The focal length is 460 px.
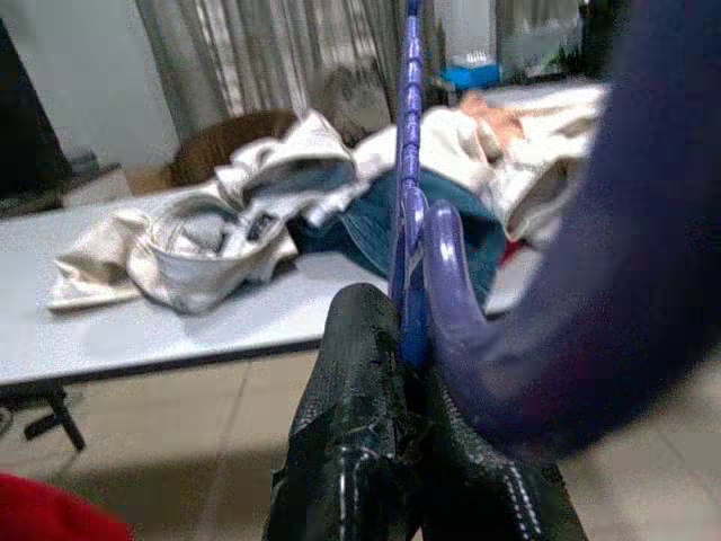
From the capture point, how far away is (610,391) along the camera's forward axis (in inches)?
1.80

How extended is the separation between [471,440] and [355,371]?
0.018m

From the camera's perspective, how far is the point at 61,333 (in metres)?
0.475

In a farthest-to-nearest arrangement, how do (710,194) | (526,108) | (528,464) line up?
1. (526,108)
2. (528,464)
3. (710,194)

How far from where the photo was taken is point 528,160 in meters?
0.439

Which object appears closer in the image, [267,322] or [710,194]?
[710,194]

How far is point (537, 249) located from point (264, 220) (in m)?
0.275

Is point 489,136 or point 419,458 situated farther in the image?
point 489,136

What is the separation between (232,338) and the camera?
0.412 m

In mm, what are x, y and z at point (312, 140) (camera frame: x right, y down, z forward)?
(-50, -134, 490)

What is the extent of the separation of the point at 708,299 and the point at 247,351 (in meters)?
0.385

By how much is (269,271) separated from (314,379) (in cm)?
41.5

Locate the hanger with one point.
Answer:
(408, 203)

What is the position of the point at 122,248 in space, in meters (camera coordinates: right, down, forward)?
(-0.282, -0.019, 0.541)

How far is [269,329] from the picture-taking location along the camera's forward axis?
41.7 centimetres

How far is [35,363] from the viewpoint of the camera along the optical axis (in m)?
0.429

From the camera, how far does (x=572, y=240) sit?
4.7 centimetres

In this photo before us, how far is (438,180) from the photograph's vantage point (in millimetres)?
454
